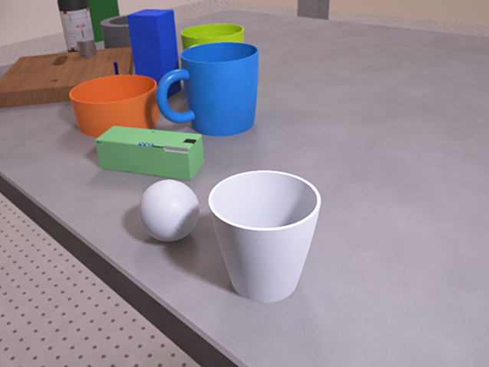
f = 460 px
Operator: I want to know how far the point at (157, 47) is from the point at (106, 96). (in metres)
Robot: 0.079
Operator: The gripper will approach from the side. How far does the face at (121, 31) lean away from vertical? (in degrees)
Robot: 0
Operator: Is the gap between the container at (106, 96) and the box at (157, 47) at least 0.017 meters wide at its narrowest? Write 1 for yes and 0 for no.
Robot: 1
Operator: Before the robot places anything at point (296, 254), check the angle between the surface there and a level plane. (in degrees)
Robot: 80
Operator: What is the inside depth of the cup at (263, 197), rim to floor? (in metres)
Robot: 0.050
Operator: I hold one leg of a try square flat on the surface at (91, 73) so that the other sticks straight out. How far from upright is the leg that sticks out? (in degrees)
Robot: 0
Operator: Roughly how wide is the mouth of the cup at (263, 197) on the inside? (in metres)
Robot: 0.054
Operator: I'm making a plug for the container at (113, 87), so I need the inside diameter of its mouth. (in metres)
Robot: 0.088
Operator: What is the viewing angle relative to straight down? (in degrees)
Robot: 60
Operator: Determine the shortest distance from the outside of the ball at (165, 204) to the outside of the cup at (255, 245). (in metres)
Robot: 0.030
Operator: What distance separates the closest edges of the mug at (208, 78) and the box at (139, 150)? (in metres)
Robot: 0.033
